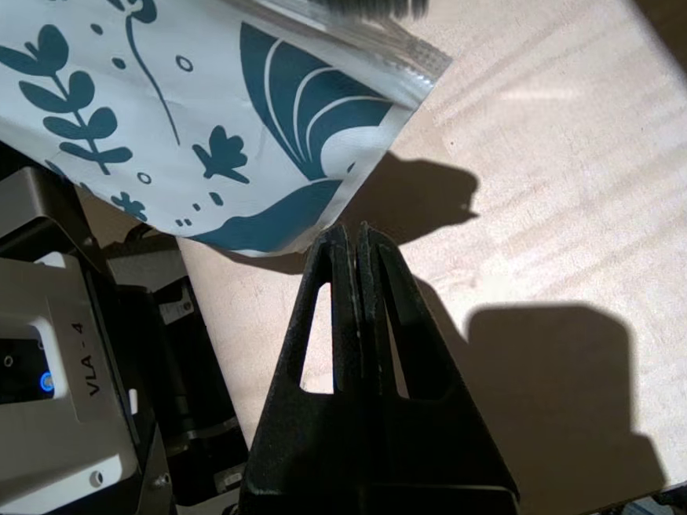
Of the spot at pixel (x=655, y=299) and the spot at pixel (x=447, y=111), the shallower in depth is the spot at pixel (x=655, y=299).
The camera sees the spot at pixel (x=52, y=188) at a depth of 437 millimeters.
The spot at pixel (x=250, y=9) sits 96 millimeters from the camera.
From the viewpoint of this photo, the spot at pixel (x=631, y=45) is 183 millimeters away.
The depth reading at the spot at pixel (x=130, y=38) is 107 millimeters.
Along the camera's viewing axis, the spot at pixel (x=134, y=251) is 825 millimeters out.
